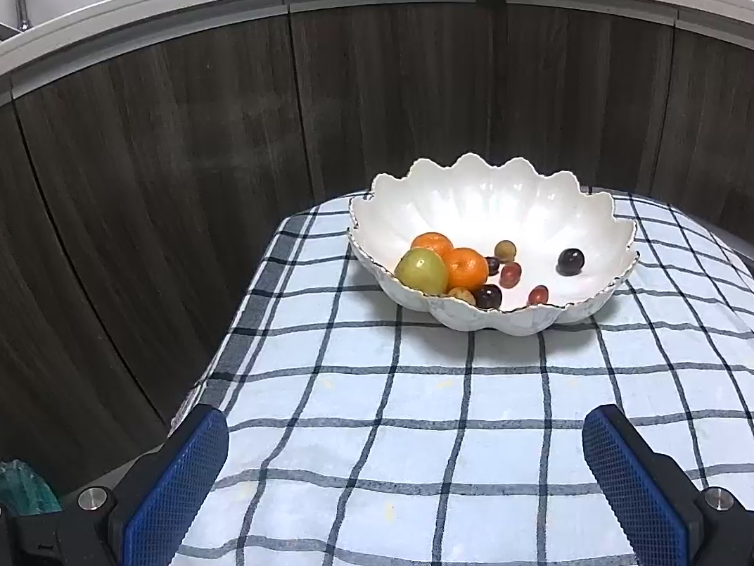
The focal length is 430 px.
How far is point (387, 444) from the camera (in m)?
0.281
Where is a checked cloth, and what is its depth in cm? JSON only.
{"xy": [446, 440], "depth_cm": 28.3}
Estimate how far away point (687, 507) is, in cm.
6.1
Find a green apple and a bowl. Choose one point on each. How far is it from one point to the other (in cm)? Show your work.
Green apple: at (423, 271), depth: about 35.3 cm
Bowl: at (495, 200), depth: about 50.5 cm
Difference across the image: about 13.1 cm
Depth difference = 50.5 - 35.3 = 15.2 cm
Straight-line distance = sqrt(difference across the image^2 + depth difference^2) = sqrt(13.1^2 + 15.2^2) = 20.1 cm
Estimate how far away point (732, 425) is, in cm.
25.5
